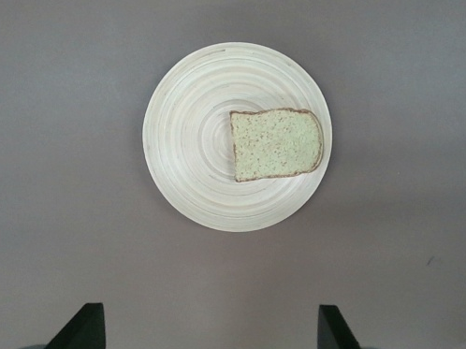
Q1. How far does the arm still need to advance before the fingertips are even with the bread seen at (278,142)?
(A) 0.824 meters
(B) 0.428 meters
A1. B

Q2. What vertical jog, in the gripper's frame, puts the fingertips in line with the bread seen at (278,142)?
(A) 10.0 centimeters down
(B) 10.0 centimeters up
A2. B

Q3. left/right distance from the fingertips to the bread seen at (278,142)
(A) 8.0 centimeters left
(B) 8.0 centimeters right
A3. B

